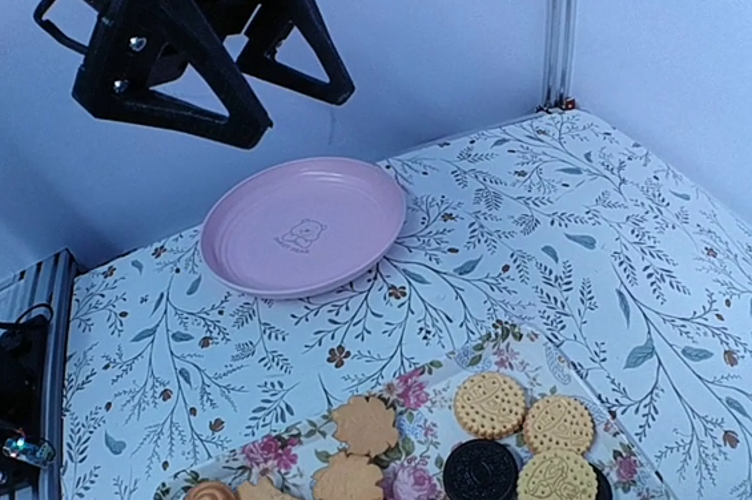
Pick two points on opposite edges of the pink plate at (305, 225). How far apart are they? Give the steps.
Real size ≈ 19.5 cm
Edges: (202, 253), (405, 202)
Size in pixels = √((405 − 202)² + (253 − 202)²) = 209 px
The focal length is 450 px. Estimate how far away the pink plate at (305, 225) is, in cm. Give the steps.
Distance from the camera = focal length × real size ÷ size in pixels = 450 × 19.5 ÷ 209 = 42.0 cm
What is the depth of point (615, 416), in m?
0.270
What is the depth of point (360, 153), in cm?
57.8
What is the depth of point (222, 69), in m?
0.148
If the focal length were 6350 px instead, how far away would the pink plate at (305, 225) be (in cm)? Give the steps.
Distance from the camera = focal length × real size ÷ size in pixels = 6350 × 19.5 ÷ 209 = 592.5 cm
